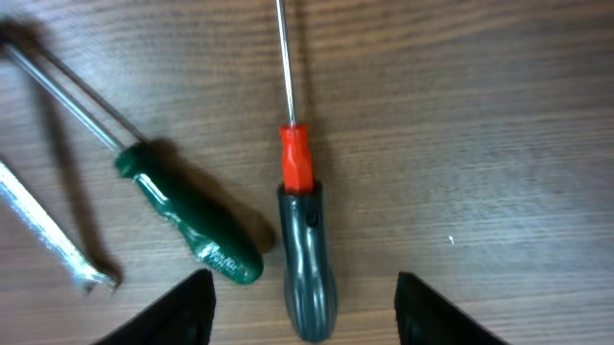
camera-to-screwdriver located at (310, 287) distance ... 120 millimetres.
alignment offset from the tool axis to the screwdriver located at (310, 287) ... Right 2 millimetres, down 20 millimetres.
